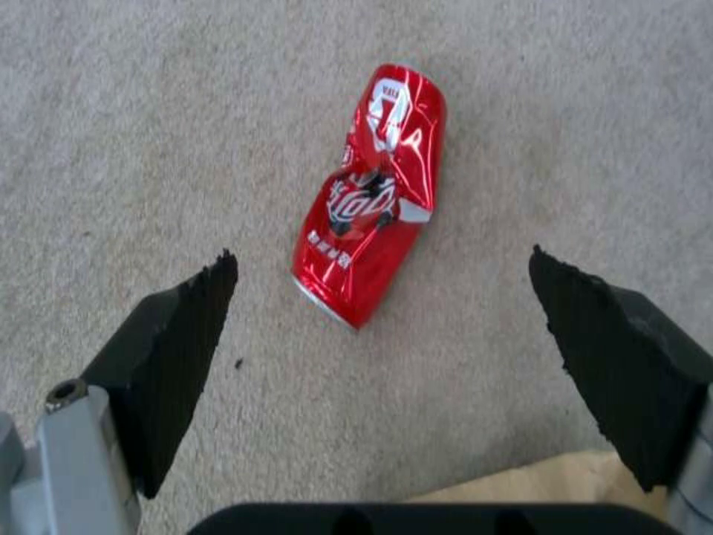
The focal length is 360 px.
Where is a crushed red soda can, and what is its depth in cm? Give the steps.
Position in the image: (372, 206)
Edges: (331, 174), (428, 219)
Size in pixels = √((428 - 331)² + (219 - 174)²) = 107 px
Real size ≈ 6.2 cm
Depth = focal length · real size / size in pixels = 360 · 6.2 / 107 = 20.9 cm
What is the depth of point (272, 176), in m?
0.27
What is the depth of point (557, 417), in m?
0.21
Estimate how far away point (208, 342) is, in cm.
10.5
